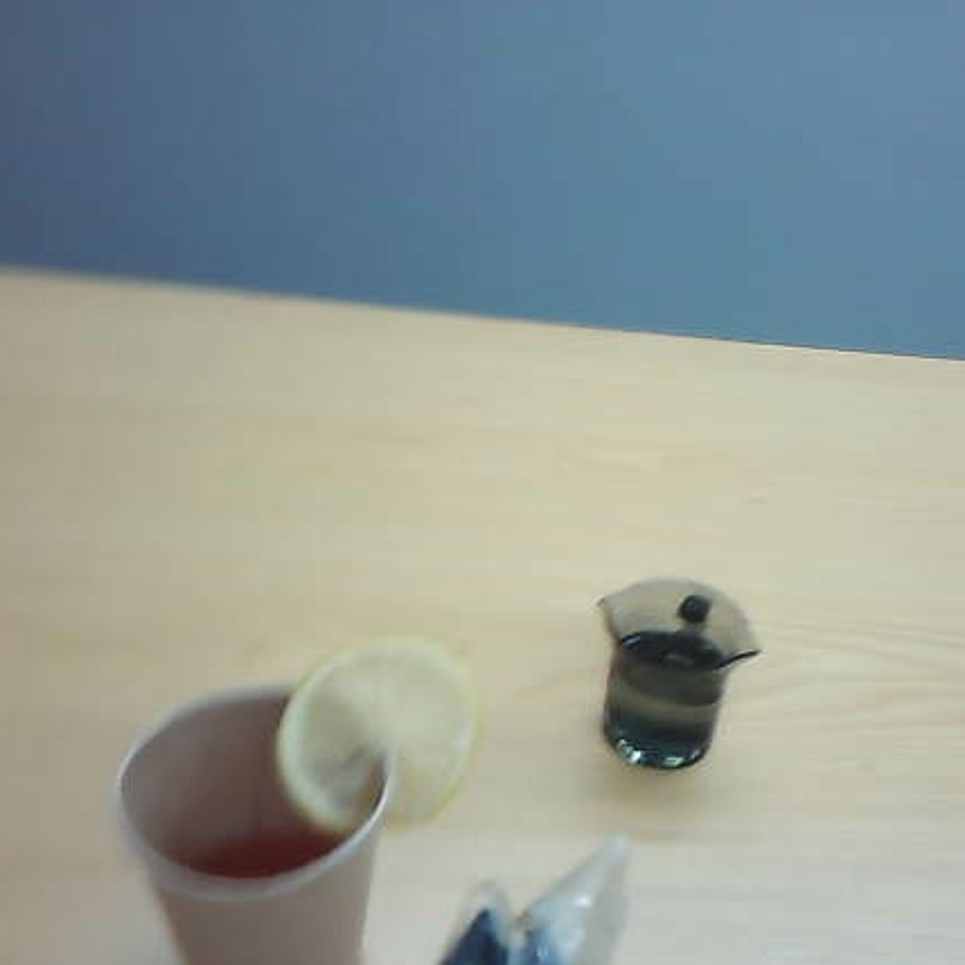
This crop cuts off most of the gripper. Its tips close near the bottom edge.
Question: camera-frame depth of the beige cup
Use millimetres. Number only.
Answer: 283

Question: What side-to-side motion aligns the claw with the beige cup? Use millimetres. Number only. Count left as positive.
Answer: 83

